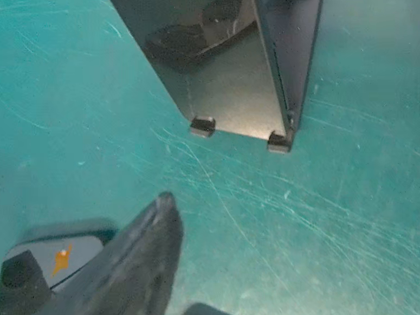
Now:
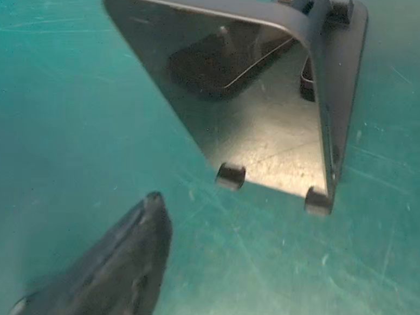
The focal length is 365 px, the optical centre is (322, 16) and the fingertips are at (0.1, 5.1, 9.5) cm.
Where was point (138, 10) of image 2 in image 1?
out of view
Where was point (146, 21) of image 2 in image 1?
out of view
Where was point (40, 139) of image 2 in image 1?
[26, 109]
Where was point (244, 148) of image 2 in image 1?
[215, 101]
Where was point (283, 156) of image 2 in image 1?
[248, 107]
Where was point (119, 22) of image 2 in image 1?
out of view
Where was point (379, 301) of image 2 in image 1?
[333, 224]
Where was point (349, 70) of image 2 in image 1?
[307, 32]
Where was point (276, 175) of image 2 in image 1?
[242, 123]
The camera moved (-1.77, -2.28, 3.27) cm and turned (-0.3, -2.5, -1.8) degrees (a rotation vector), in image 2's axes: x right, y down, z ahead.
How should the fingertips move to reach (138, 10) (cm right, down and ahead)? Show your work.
Match in image 1: out of view, so can't triangulate
Depth by eye: about 11.1 cm
Right of the camera = (x - centre x) * depth / focal length = (138 - 322) * 11.1 / 365 = -5.6 cm
Down from the camera = (y - centre y) * depth / focal length = (10 - 16) * 11.1 / 365 = -0.2 cm
Offset = (right, down, depth) - fingertips = (-5.6, -0.2, 11.1) - (0.1, 5.1, 9.5) = (-5.7, -5.3, 1.6) cm
Between the fingers? no
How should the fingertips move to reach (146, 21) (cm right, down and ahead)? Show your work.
Match in image 1: out of view, so can't triangulate
Depth by eye: about 11.4 cm
Right of the camera = (x - centre x) * depth / focal length = (146 - 322) * 11.4 / 365 = -5.5 cm
Down from the camera = (y - centre y) * depth / focal length = (21 - 16) * 11.4 / 365 = 0.2 cm
Offset = (right, down, depth) - fingertips = (-5.5, 0.2, 11.4) - (0.1, 5.1, 9.5) = (-5.6, -4.9, 1.9) cm
Between the fingers? no
